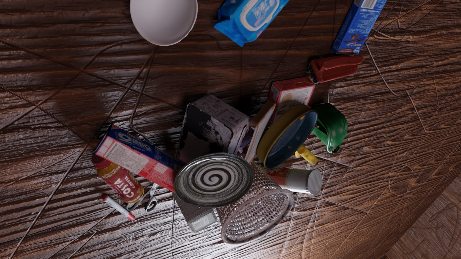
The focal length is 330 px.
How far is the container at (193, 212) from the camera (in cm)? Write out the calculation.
Edge pixels: (173, 192), (195, 232)
Actual size across the view ≈ 13.3 cm
Size in pixels = sqrt((195 - 173)^2 + (232 - 192)^2) = 46 px
Distance = focal length * actual size / size in pixels = 330 * 13.3 / 46 = 95.4 cm
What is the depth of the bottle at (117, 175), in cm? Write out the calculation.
Edge pixels: (94, 154), (138, 200)
Actual size across the view ≈ 15.0 cm
Size in pixels = sqrt((138 - 94)^2 + (200 - 154)^2) = 64 px
Distance = focal length * actual size / size in pixels = 330 * 15.0 / 64 = 77.3 cm
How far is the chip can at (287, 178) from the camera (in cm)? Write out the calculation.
Edge pixels: (259, 167), (319, 171)
Actual size across the view ≈ 17.9 cm
Size in pixels = sqrt((319 - 259)^2 + (171 - 167)^2) = 60 px
Distance = focal length * actual size / size in pixels = 330 * 17.9 / 60 = 98.4 cm
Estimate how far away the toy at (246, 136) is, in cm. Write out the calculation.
Edge pixels: (256, 116), (237, 153)
Actual size across the view ≈ 11.3 cm
Size in pixels = sqrt((256 - 237)^2 + (153 - 116)^2) = 42 px
Distance = focal length * actual size / size in pixels = 330 * 11.3 / 42 = 88.8 cm
